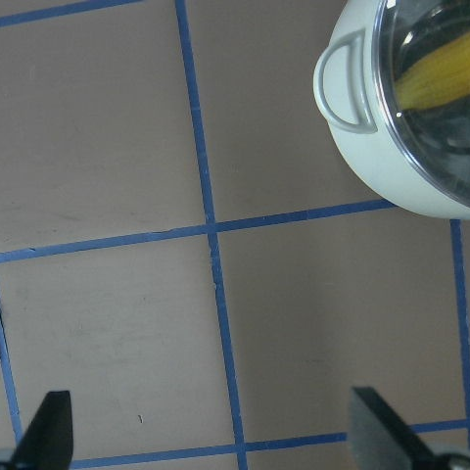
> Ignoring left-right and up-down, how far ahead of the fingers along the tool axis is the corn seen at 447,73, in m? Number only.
0.21
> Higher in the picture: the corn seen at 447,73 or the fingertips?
the corn seen at 447,73
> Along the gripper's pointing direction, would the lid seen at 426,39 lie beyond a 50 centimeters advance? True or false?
false
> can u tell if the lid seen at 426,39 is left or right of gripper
right
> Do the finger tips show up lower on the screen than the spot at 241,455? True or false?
false
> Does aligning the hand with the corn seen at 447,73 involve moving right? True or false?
true
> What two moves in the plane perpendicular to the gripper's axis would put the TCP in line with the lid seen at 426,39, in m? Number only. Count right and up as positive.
0.20, 0.20
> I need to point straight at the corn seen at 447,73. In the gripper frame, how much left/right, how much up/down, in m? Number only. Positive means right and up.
0.20, 0.16
